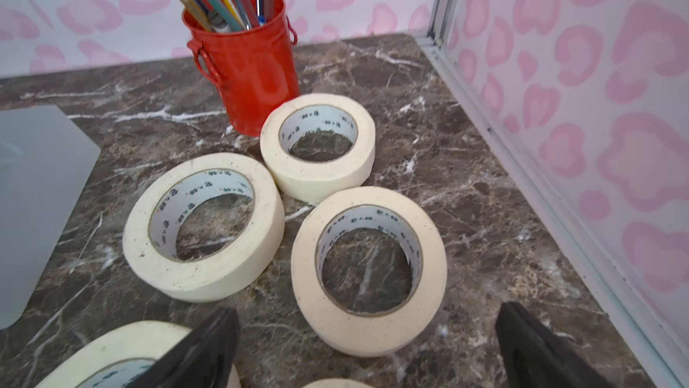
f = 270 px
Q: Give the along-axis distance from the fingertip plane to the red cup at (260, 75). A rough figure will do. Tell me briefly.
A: Estimated 0.21 metres.
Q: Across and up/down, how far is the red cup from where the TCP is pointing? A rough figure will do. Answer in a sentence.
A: Jog 0.10 metres left and 0.05 metres up.
